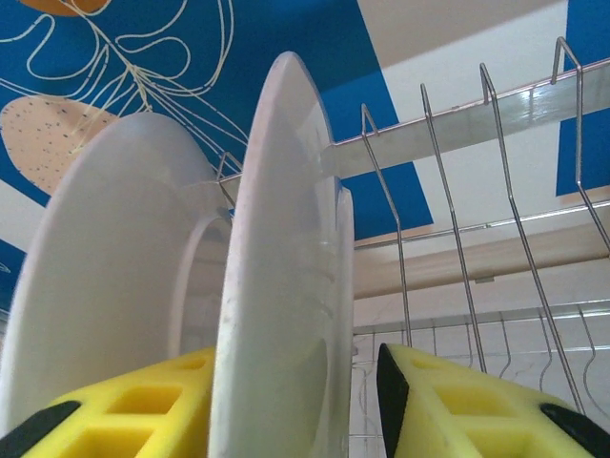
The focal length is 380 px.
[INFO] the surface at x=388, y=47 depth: 27 cm
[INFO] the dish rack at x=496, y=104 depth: 19 cm
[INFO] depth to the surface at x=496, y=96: 19 cm
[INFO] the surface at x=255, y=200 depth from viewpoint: 6 cm
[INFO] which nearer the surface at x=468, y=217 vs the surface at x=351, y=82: the surface at x=351, y=82
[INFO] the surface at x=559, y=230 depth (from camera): 43 cm
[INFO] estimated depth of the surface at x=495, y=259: 48 cm
